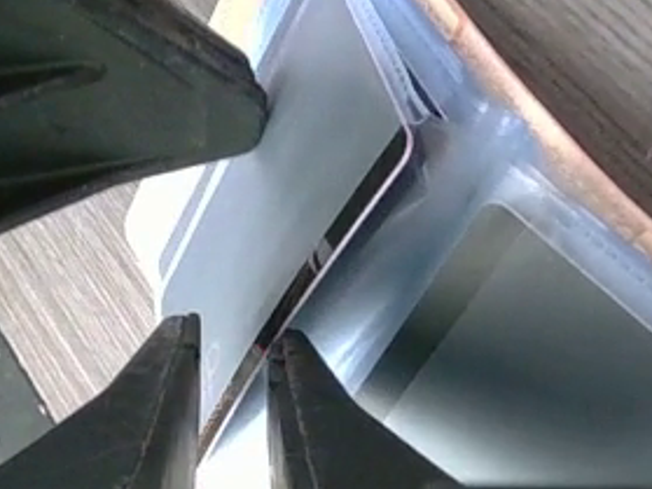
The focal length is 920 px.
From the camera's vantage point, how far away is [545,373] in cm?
12.7

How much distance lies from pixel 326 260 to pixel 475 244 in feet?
0.07

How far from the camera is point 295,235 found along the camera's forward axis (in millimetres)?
145

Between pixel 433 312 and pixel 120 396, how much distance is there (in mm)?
51

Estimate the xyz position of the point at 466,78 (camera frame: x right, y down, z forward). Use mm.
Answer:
(21, -25, 141)

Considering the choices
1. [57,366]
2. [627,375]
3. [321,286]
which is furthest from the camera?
[57,366]

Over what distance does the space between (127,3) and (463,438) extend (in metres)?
0.08

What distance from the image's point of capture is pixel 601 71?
0.463 feet

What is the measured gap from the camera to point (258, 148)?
0.17m

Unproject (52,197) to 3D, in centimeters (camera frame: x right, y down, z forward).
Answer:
(-4.6, -0.8, 15.2)

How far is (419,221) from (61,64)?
0.196 ft

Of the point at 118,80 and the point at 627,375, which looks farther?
the point at 118,80

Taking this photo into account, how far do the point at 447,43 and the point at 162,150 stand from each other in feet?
0.17

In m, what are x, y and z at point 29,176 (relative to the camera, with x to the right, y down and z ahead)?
(-0.050, -0.011, 0.151)

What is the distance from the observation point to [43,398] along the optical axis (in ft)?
0.94

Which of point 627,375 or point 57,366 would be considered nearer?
point 627,375

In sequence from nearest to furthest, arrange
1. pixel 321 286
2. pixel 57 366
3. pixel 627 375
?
1. pixel 627 375
2. pixel 321 286
3. pixel 57 366

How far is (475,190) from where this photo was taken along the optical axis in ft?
0.42

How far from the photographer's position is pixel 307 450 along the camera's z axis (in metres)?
0.09

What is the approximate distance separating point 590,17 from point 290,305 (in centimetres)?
6.3

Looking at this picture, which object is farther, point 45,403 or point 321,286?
point 45,403

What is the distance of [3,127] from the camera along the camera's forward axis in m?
0.14

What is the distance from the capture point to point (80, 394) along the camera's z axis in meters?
0.27
